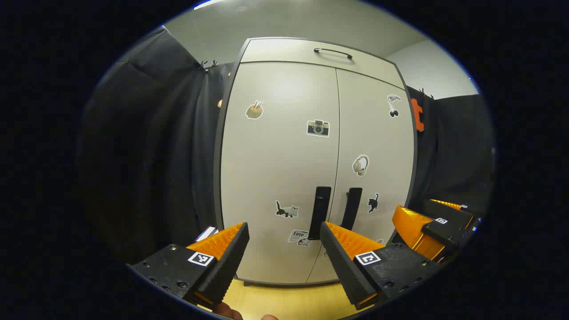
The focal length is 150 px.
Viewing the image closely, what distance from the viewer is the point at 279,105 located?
0.891ft

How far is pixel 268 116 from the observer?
0.272m

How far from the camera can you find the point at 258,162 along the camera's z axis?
0.905 feet

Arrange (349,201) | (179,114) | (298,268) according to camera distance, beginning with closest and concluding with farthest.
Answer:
1. (349,201)
2. (298,268)
3. (179,114)

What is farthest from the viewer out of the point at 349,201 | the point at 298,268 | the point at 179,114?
the point at 179,114

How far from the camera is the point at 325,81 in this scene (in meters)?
0.269

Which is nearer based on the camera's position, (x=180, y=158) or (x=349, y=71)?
(x=349, y=71)

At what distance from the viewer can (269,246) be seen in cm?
29.1

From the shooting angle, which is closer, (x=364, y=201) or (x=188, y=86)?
(x=364, y=201)

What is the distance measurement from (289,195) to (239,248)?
0.185 m

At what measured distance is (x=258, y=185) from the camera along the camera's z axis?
279 mm

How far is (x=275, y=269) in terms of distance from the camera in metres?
0.302

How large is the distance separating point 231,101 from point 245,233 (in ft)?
0.933

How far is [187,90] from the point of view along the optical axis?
1.815 feet

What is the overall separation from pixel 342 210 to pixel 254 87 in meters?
0.364

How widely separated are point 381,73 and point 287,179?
1.459 feet

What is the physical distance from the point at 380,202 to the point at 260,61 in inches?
19.42

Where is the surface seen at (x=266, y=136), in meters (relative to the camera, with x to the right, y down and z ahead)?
(-0.036, -0.059, 0.274)

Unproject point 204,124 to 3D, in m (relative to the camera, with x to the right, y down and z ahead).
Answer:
(-0.433, -0.235, 0.657)

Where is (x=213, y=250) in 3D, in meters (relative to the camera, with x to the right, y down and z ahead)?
(-0.052, 0.074, 0.076)

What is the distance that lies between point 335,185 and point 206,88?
2.950 feet

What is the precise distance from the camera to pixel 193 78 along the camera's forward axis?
1.876ft

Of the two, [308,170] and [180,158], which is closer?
[308,170]
